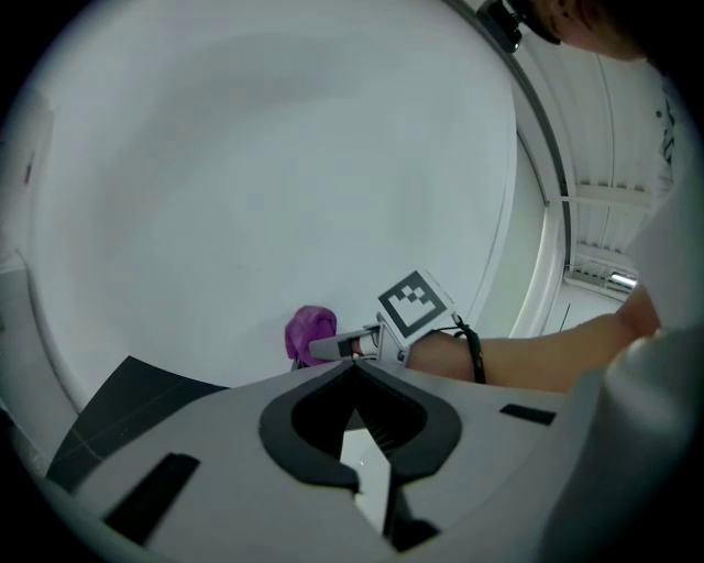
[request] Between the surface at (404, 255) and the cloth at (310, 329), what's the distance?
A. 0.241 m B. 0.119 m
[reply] A.
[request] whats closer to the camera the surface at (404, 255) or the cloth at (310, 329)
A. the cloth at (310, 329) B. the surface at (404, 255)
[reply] A.
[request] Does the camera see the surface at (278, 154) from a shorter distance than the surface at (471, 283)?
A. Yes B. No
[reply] A.
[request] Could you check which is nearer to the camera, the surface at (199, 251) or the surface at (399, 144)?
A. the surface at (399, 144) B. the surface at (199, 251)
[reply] B.
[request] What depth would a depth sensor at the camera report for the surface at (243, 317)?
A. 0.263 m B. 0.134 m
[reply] A.
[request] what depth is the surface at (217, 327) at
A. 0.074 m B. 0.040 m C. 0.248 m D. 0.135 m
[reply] C.
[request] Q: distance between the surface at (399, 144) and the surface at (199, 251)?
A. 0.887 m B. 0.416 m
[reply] B.
